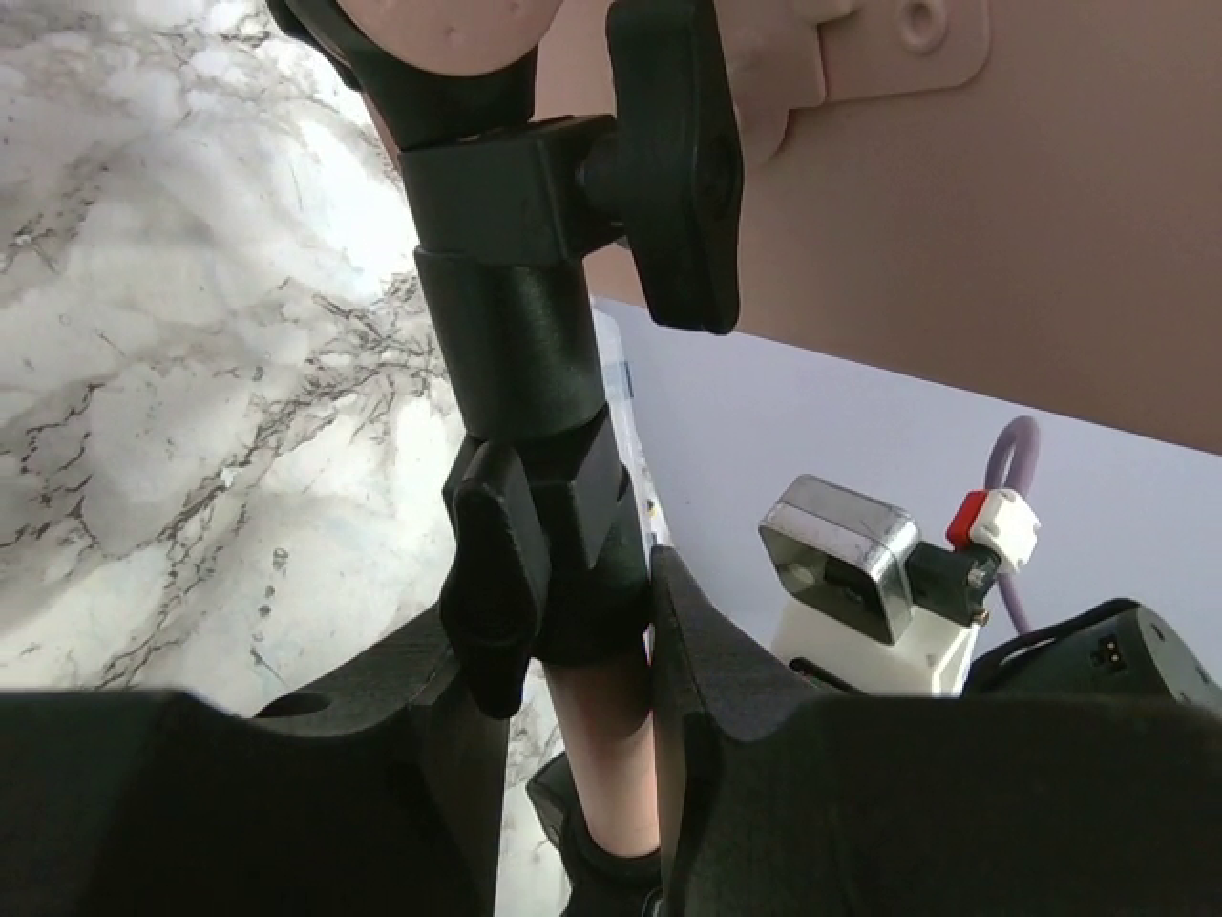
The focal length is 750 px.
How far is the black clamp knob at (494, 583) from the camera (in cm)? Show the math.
Actual size ≈ 3.3 cm
Edge pixels: (480, 708), (511, 450)
Apparent size = √((511 − 480)² + (708 − 450)²) = 260 px
Depth = focal length × actual size ÷ apparent size = 750 × 3.3 ÷ 260 = 9.5 cm
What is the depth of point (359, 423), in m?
0.333
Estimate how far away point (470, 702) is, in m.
0.090
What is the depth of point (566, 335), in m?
0.099
